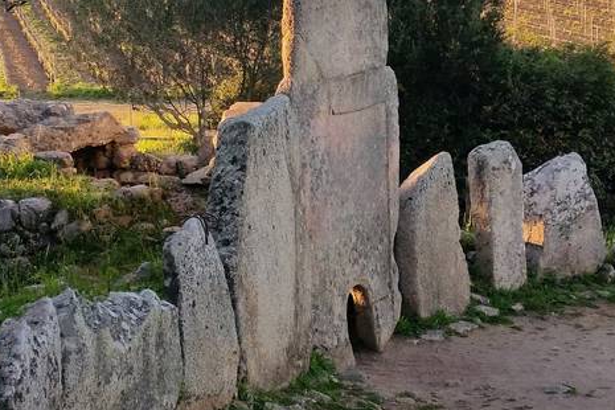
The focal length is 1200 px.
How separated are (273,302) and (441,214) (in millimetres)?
3058

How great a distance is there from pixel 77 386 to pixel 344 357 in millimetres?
4227

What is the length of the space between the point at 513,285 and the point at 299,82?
3900 millimetres

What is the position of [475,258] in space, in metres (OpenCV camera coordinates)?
(1.69, 0.54, 12.15)

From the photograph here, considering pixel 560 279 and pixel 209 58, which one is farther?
pixel 209 58

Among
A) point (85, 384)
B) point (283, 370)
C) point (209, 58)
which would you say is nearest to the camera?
point (85, 384)

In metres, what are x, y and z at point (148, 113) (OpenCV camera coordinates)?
(-3.63, -2.10, 27.20)

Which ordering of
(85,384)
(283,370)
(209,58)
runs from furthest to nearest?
(209,58) > (283,370) > (85,384)

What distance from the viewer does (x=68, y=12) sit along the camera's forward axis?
71.2ft

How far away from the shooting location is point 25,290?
7.68 meters

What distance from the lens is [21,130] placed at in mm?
15499

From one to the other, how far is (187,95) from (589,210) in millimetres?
9022

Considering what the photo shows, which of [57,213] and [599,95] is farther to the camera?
[599,95]

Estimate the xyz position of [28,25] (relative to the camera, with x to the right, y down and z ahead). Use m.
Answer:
(-10.86, -6.97, 46.11)

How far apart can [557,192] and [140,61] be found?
9.73 metres

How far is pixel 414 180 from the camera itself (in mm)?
10989

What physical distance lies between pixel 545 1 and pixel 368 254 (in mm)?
41117

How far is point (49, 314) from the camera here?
5.43 metres

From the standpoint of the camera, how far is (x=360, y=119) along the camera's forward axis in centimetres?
1009

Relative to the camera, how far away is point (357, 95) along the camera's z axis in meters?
10.0

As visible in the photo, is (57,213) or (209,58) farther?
(209,58)

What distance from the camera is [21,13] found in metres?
46.6

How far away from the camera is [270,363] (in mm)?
8488
